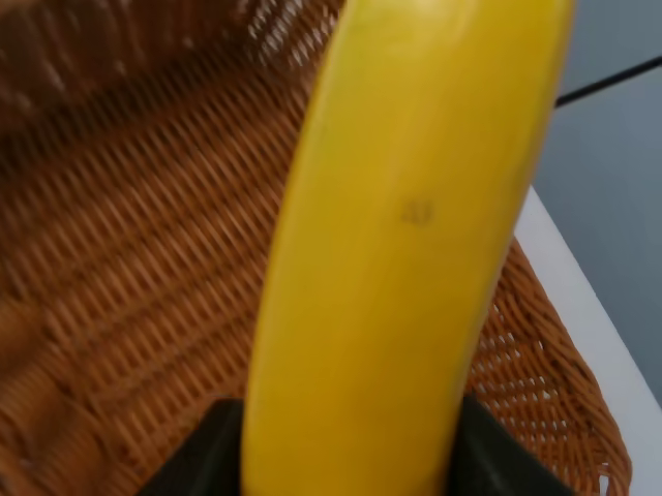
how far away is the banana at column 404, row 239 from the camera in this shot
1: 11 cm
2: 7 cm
2
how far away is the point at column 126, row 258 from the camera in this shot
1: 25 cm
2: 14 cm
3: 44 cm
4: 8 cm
1
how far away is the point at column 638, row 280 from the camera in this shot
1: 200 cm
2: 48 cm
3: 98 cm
2
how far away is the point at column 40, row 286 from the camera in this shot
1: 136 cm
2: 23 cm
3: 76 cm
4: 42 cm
2
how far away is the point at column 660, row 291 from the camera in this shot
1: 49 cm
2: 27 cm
1
